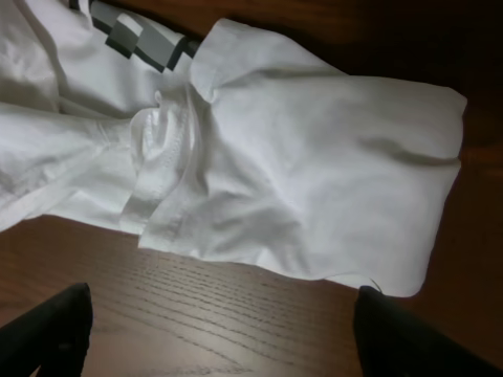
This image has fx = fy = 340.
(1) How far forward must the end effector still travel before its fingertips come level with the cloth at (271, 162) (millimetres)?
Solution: 130 mm.
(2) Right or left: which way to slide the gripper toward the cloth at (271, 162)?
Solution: Right.
